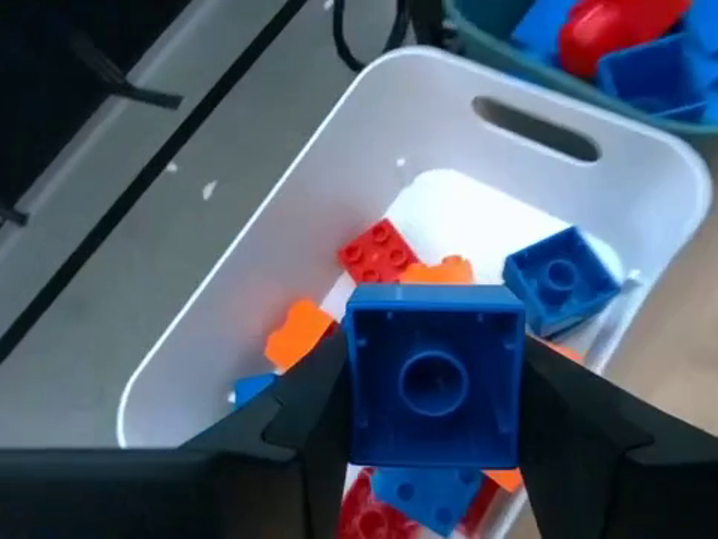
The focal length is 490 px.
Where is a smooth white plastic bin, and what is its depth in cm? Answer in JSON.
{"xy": [406, 157], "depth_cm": 25.5}
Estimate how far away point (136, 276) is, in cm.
132.8
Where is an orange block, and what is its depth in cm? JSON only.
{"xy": [310, 324], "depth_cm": 22.1}
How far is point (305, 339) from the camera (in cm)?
21.8
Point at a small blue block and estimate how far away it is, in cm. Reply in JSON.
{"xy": [430, 493], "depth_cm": 17.5}
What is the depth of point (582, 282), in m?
0.199
